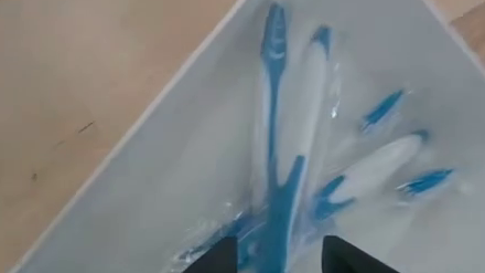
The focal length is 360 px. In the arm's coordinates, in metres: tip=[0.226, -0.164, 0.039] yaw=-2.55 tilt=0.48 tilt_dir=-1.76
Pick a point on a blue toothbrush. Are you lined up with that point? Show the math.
Blue toothbrush: pixel (276, 191)
Going straight down, the gripper lands at: (248, 230)
Error right in the picture ≈ 0.013 m
Error up in the picture ≈ 0.015 m
Picture right, in the arm's axes = (cos(yaw), sin(yaw)) = (cos(-2.55), sin(-2.55)) = (-0.830, -0.558)
Picture up, in the arm's axes = (-sin(yaw), cos(yaw)) = (0.558, -0.830)
Move = error right * picture right + error up * picture up = 0.013 * (-0.830, -0.558) + 0.015 * (0.558, -0.830) = (-0.002, -0.020) m
Goal = tip + move = (0.226, -0.164) + (-0.002, -0.020) = (0.224, -0.184) m
Distance to move = sqrt((-0.002)^2 + (-0.020)^2) = 0.02010 m
Lined up (within 0.02 m)? 0.02010 >= 0.02, so no
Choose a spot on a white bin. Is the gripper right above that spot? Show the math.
White bin: pixel (119, 219)
Going straight down, the gripper lands at: (248, 230)
Error right in the picture ≈ -0.049 m
Error up in the picture ≈ 0.005 m
Picture right, in the arm's axes = (cos(yaw), sin(yaw)) = (cos(-2.55), sin(-2.55)) = (-0.830, -0.558)
Picture up, in the arm's axes = (-sin(yaw), cos(yaw)) = (0.558, -0.830)
Move = error right * picture right + error up * picture up = -0.049 * (-0.830, -0.558) + 0.005 * (0.558, -0.830) = (0.043, 0.023) m
Goal = tip + move = (0.226, -0.164) + (0.043, 0.023) = (0.269, -0.141) m
Distance to move = sqrt(0.043^2 + 0.023^2) = 0.049 m
Lined up (within 0.02 m)? 0.049 >= 0.02, so no
